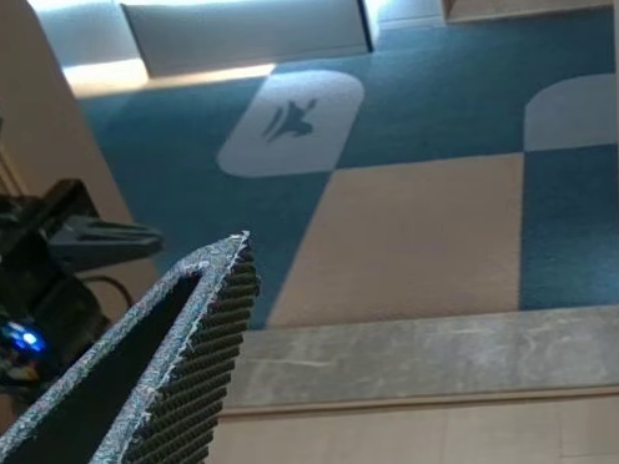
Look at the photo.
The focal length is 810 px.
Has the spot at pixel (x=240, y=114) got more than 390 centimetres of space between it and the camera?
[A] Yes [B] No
B
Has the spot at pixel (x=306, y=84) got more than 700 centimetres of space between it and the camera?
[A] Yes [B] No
B
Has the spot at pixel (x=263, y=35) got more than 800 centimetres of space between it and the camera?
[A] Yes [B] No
B
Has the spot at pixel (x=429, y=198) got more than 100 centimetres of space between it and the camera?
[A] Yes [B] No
A
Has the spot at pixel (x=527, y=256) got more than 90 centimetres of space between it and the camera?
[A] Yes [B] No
A
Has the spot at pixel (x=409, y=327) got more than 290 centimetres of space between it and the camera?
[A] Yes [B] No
B
